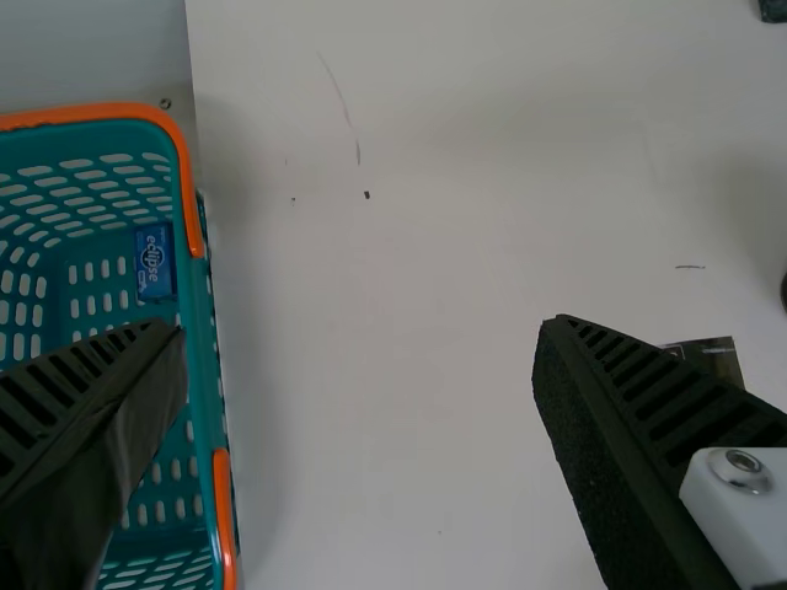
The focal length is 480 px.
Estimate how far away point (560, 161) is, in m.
0.383
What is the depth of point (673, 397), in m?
0.083
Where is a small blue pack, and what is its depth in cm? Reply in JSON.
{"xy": [154, 261], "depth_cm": 48.9}
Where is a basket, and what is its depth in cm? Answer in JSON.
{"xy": [94, 172], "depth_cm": 40.3}
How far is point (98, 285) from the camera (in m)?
0.508
